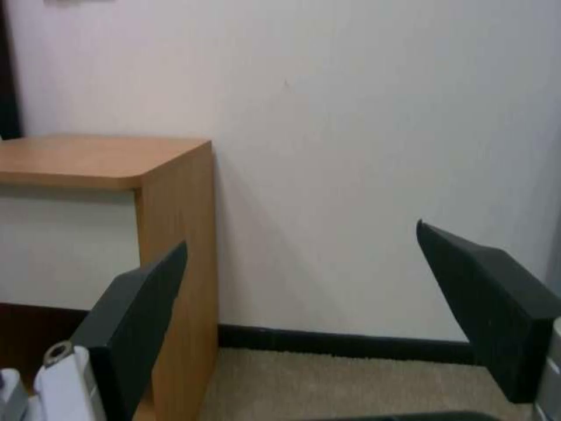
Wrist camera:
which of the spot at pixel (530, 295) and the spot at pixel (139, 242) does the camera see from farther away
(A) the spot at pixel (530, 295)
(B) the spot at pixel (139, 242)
(B)
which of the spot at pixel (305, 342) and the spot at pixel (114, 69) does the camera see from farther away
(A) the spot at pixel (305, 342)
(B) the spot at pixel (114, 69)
(A)
